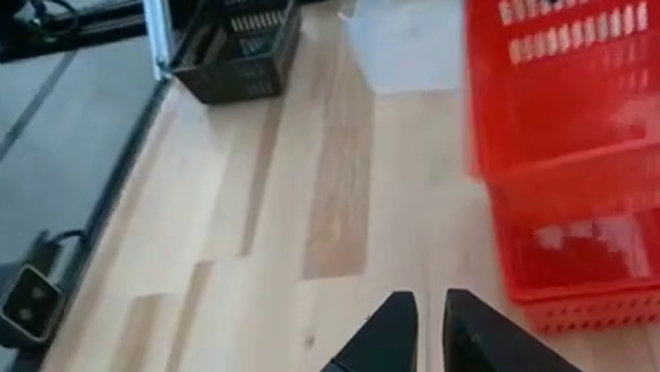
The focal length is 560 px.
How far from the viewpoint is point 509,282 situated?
0.886 feet

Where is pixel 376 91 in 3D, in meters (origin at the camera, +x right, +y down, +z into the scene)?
(0.045, -0.089, 0.539)

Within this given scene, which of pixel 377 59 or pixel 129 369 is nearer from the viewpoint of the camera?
pixel 129 369

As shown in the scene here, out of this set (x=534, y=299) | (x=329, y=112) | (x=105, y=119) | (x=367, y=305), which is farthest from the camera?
(x=105, y=119)

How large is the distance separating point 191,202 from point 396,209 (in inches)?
7.20

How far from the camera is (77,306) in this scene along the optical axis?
1.455 ft

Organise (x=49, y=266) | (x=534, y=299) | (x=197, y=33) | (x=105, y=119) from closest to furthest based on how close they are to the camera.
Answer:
(x=534, y=299)
(x=49, y=266)
(x=197, y=33)
(x=105, y=119)

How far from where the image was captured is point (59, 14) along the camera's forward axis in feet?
2.681

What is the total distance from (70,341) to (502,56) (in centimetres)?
36.1

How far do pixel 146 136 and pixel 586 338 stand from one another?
17.85 inches

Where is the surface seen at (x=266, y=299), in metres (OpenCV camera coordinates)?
(-0.043, 0.080, 0.396)

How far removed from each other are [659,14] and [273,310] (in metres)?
0.297

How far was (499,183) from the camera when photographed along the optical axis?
251 millimetres

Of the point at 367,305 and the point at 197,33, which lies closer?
the point at 367,305

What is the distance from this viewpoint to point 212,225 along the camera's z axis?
1.529 feet

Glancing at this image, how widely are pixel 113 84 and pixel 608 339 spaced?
2.580 metres

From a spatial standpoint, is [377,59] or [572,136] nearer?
[572,136]

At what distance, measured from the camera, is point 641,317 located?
29.1 centimetres

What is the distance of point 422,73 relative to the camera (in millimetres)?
540

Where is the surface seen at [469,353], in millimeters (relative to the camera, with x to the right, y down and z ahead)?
(21, 25, 83)

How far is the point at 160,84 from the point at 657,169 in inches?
21.50

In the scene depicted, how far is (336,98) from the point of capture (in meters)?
0.548

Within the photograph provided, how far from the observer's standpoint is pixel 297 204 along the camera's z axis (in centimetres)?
45.8
